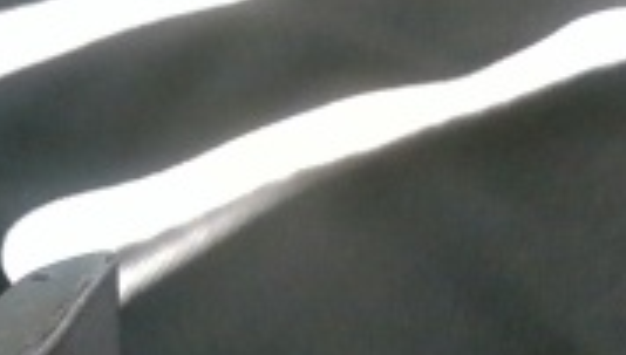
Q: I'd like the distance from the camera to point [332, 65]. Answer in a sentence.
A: The camera is separated from point [332, 65] by 0.174 m.
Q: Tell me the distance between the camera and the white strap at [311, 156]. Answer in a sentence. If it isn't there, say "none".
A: In this image, the depth of the white strap at [311, 156] is roughly 0.160 m.
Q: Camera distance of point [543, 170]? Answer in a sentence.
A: The z-distance from the camera to point [543, 170] is 0.162 m.
